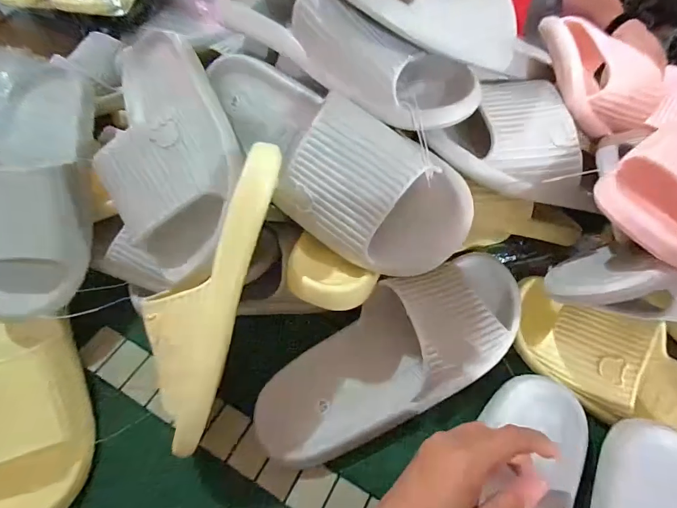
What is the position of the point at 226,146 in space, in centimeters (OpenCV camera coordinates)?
(-9.3, -9.1, 33.3)

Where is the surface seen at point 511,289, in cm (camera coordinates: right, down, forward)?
(18.1, 3.6, 38.3)

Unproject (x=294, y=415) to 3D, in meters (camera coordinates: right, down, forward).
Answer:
(-0.038, 0.145, 0.349)

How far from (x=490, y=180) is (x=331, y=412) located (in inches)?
9.70

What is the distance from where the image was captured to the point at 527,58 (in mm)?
334

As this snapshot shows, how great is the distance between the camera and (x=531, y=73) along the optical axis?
1.114 feet

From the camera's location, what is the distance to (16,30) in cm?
71.6

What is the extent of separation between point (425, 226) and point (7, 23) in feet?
2.764

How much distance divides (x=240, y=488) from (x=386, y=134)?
0.318 metres

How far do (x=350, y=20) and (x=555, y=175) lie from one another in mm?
210

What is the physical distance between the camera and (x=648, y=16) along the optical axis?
2.285 ft

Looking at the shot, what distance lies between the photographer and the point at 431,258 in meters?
0.298

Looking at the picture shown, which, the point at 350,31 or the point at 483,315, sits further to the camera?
the point at 483,315

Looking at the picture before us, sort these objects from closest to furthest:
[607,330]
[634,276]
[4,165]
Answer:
[634,276]
[607,330]
[4,165]

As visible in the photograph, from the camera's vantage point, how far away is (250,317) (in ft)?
1.236

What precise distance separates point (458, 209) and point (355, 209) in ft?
0.259

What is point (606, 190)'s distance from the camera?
0.269m

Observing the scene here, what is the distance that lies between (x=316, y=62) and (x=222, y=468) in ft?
1.158

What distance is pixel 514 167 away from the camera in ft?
1.006

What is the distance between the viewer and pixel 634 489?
0.948 feet

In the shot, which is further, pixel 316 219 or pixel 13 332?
pixel 13 332

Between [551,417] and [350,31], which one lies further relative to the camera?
[551,417]

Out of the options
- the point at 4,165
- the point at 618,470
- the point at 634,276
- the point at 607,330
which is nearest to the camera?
the point at 634,276
